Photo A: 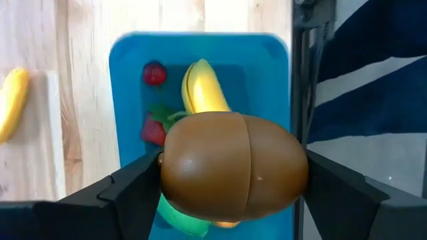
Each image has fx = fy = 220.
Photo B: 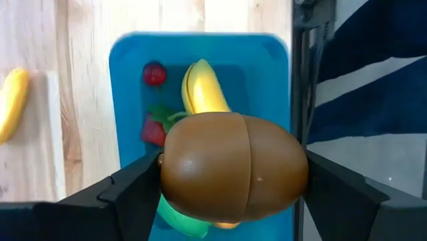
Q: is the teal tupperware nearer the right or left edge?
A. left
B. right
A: A.
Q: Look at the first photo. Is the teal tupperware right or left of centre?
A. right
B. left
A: B.
